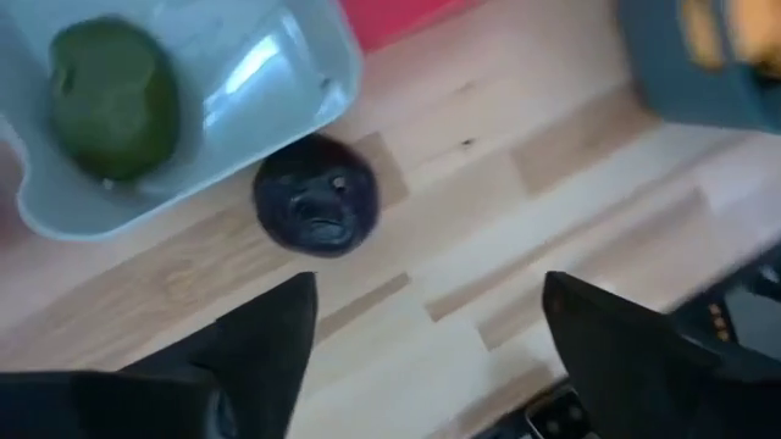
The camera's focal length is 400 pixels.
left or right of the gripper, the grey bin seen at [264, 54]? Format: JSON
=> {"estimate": "left"}
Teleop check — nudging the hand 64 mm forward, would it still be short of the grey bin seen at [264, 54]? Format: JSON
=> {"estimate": true}
